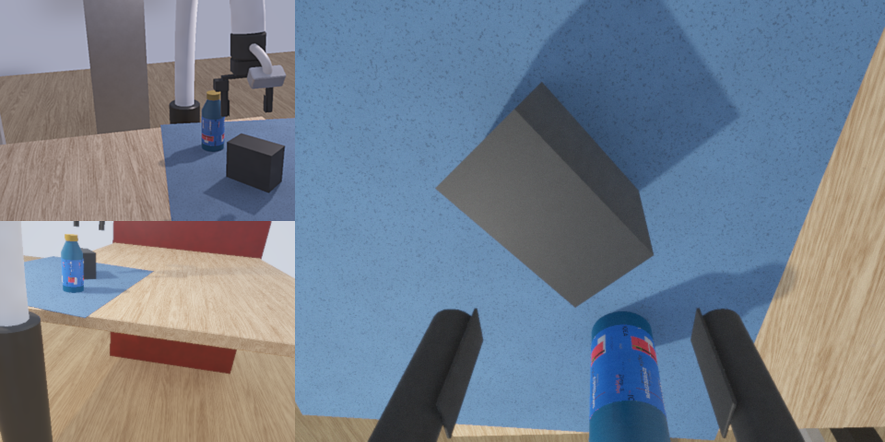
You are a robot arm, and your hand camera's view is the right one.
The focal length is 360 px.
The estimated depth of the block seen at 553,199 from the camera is 16cm.
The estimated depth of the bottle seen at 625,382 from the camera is 23cm.
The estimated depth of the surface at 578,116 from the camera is 22cm.
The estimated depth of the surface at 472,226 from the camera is 25cm.
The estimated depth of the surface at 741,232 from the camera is 25cm.
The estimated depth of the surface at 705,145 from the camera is 22cm.
